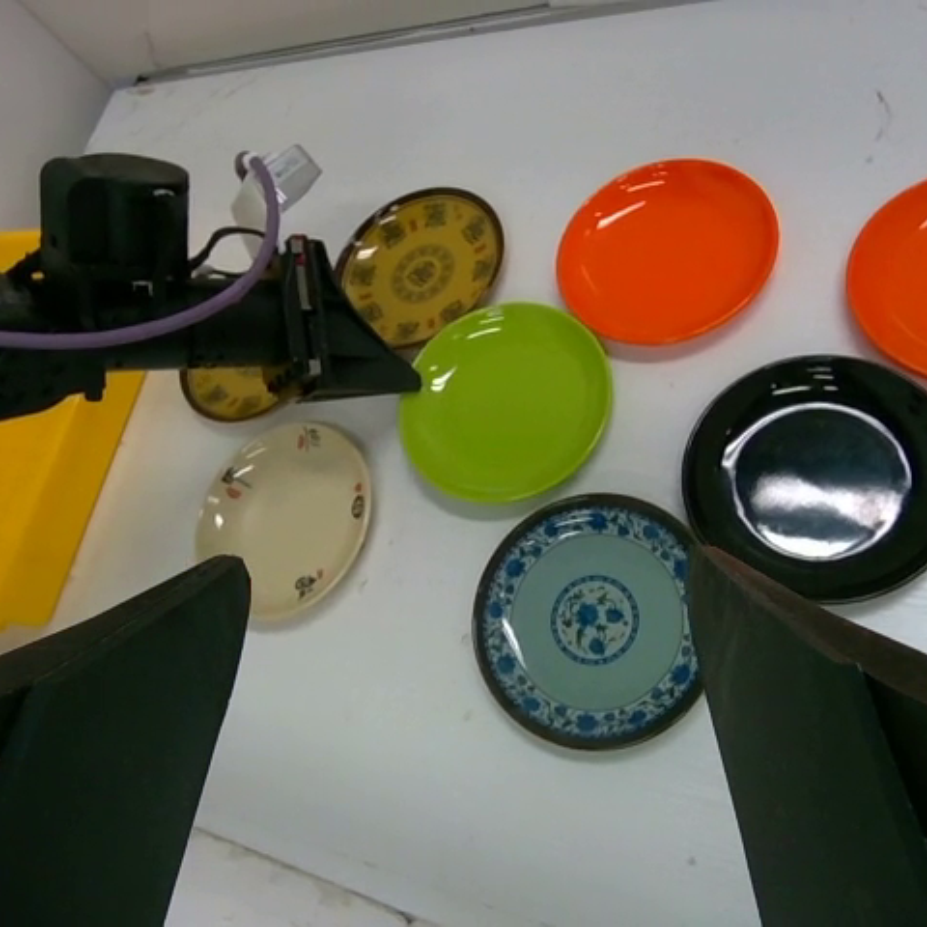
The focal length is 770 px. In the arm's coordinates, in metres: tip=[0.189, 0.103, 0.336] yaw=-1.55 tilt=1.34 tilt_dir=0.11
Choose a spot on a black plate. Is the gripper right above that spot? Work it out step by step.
Black plate: at (825, 476)
Going straight down, the gripper lands at: (694, 737)
Offset right in the picture ≈ 0.093 m
Offset up in the picture ≈ 0.139 m
Picture right, in the arm's axes = (cos(yaw), sin(yaw)) = (cos(-1.55), sin(-1.55)) = (0.021, -1.000)
Picture up, in the arm's axes = (-sin(yaw), cos(yaw)) = (1.000, 0.021)
Move = offset right × picture right + offset up × picture up = 0.093 × (0.021, -1.000) + 0.139 × (1.000, 0.021) = (0.141, -0.090) m
New position = tip + move = (0.189, 0.103) + (0.141, -0.090) = (0.330, 0.013) m
Distance to move = √(0.141² + (-0.090)²) = 0.167 m
Lined up (within 0.02 m)? 0.167 ≥ 0.02, so no
